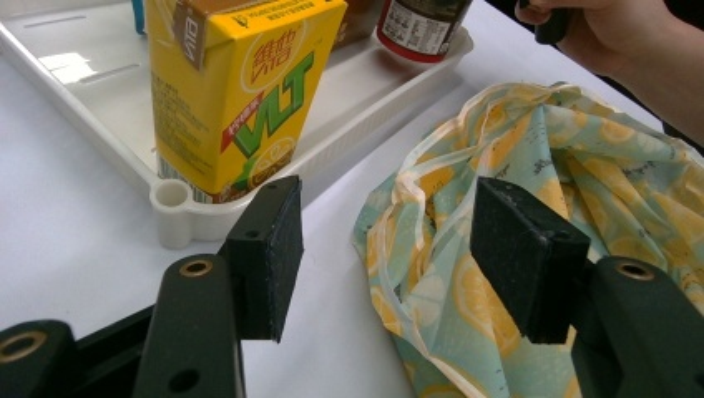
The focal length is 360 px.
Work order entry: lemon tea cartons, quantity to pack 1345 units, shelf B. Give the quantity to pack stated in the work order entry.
1345 units

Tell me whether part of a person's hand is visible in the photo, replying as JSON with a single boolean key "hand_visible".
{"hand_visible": true}

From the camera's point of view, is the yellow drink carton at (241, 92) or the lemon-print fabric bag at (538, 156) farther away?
lemon-print fabric bag

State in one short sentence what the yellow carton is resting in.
The yellow carton is in a white tray.

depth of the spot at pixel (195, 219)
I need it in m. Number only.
0.157

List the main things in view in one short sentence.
In view are a yellow drink carton, a white tray, a container with a dark red rim, a lemon-print fabric item, a person's hand and black gripper jaws.

